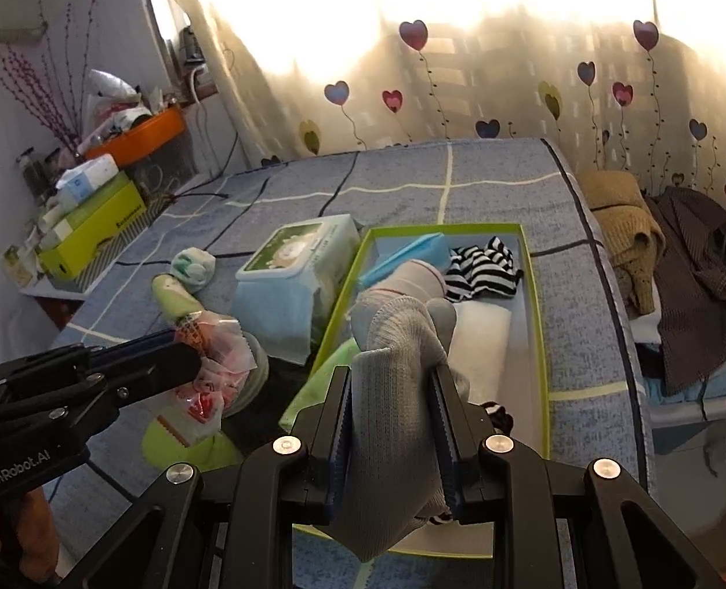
Give me the range from the camera to the grey sock at (389,354).
Answer:
9.8 cm
Of the two, the point at (571,290) and the box at (537,330), which is closest to the camera?
Answer:
the box at (537,330)
What's the distance to the point at (155,223) from the camera position?
Answer:
65.3 cm
Work out which of the point at (650,407) and the point at (177,390) is closer to the camera.
Answer:
the point at (177,390)
I need the actual distance from the point at (177,390) to the point at (571,290), not the on-screen one.
Answer:
29.2 cm
How much distance lies between the box at (537,330) and the grey sock at (389,354), point to point?
Answer:
16.6 cm
